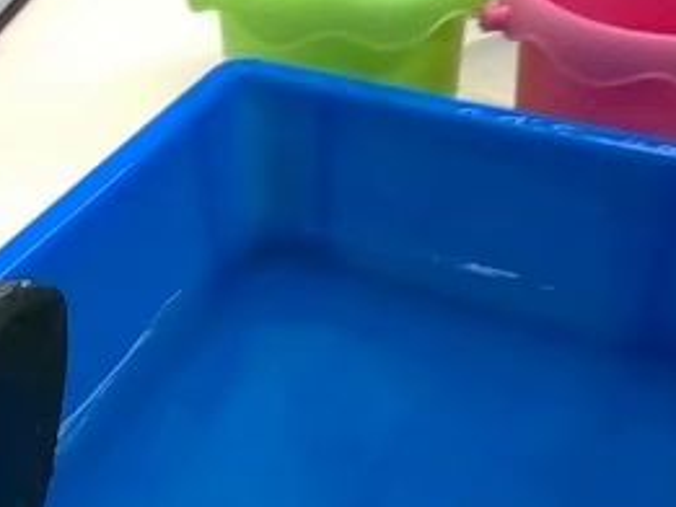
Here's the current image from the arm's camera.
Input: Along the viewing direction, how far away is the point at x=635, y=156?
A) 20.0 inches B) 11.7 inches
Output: B
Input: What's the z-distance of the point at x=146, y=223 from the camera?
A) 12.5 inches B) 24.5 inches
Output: A
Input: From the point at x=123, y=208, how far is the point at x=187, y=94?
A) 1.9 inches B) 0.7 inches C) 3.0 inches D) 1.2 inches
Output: A
